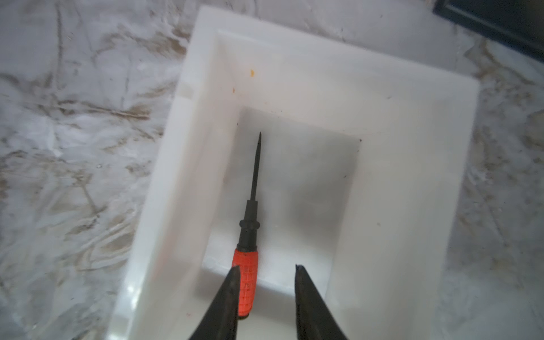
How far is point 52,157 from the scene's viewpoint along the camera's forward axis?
0.515ft

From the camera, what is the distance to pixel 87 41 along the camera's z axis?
0.532 ft

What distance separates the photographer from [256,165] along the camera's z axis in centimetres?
15.1

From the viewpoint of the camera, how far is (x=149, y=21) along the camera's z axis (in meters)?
0.162

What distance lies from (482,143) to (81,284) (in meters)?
0.339

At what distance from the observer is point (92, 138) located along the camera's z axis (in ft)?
0.517

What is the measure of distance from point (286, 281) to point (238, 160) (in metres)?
0.096

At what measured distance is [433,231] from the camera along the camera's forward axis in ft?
0.246

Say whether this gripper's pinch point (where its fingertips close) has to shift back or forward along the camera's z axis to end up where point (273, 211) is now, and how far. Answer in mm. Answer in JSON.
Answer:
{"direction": "forward", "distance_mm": 55}

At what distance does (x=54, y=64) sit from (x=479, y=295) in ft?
1.271

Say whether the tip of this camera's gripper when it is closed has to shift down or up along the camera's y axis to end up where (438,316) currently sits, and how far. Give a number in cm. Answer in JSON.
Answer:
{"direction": "down", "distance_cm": 5.5}

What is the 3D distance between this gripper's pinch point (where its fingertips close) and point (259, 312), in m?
0.074

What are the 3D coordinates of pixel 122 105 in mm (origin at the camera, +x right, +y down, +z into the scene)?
(-122, -50, 159)

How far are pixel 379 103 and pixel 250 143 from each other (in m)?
0.092

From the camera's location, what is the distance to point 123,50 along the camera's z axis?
6.35 inches

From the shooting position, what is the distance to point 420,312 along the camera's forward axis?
7.2 centimetres

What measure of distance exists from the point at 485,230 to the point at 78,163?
33.2 centimetres

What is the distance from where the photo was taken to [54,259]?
0.152m

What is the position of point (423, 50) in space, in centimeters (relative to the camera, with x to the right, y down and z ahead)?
(12.9, -9.2, 15.8)

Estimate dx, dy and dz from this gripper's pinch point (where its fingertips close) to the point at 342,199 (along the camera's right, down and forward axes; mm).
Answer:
(58, -28, 55)

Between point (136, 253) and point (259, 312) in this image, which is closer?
point (136, 253)

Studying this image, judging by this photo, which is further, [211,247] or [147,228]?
[211,247]

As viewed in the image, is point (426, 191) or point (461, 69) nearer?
point (426, 191)

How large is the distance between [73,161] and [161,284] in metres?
0.142

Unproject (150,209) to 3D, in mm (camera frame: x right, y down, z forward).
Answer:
(-47, 15, 75)
